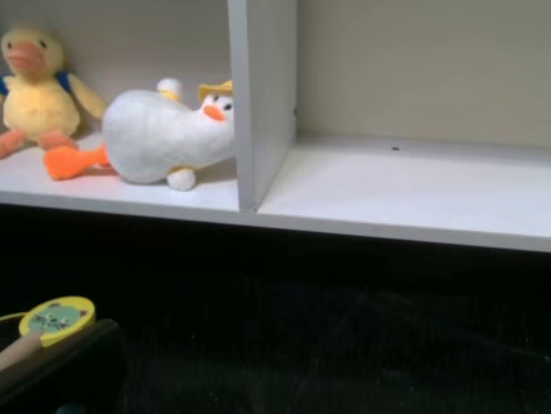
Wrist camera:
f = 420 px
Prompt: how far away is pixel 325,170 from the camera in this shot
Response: ~395 millimeters

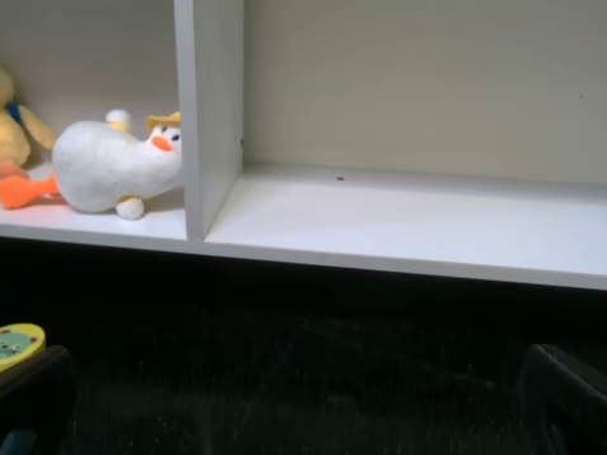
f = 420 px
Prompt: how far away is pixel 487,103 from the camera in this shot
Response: ~463 millimeters

